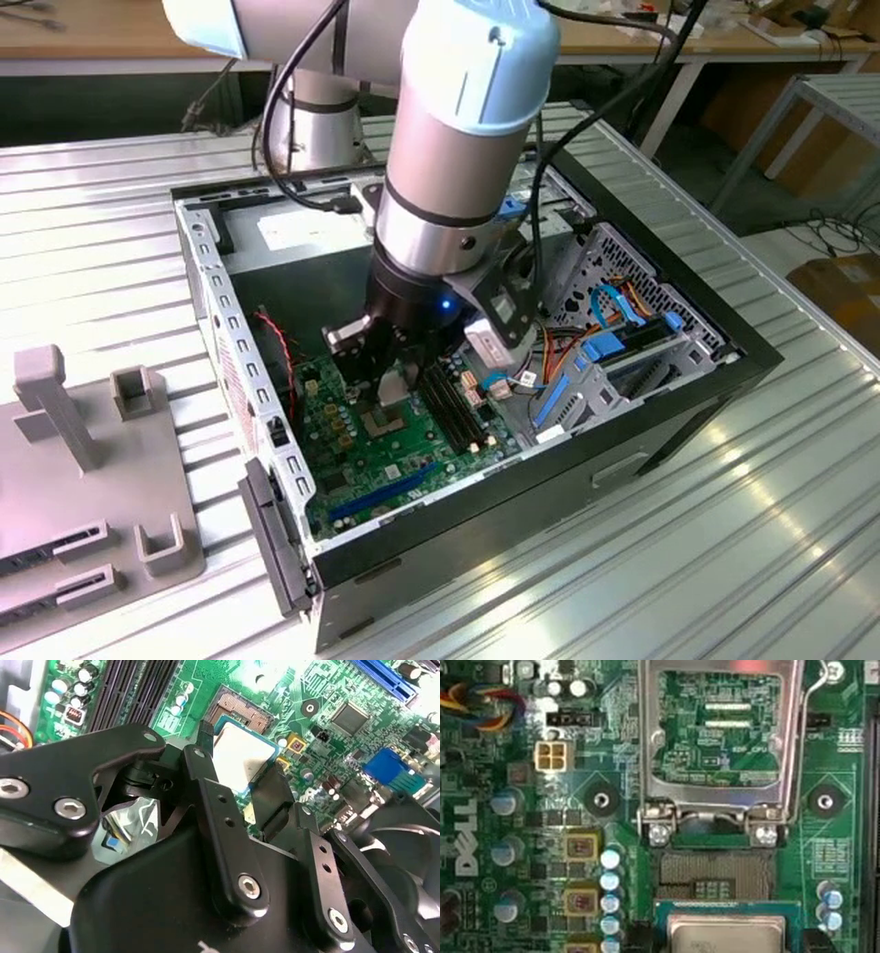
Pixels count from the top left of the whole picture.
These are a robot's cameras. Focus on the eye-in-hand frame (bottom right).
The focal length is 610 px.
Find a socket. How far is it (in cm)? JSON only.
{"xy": [705, 870], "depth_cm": 20.3}
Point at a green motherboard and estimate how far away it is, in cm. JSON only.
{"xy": [492, 838], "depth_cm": 20.6}
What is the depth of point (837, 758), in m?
0.20
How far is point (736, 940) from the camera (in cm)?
15.3
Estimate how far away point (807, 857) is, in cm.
20.6
